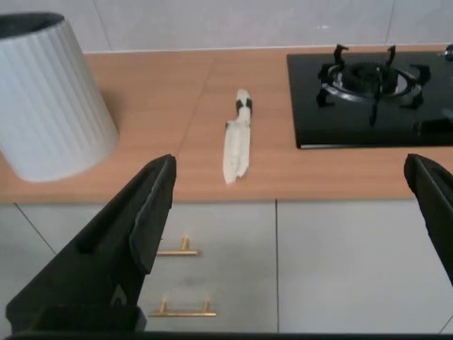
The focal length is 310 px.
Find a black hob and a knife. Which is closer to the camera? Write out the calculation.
Black hob: pixel (412, 85), depth ≈ 63.8 cm
Knife: pixel (238, 145), depth ≈ 48.1 cm
Comparison: 48.1 < 63.8
Closer: knife
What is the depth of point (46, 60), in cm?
37.0
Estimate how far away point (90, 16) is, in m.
0.829
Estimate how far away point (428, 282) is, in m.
0.656
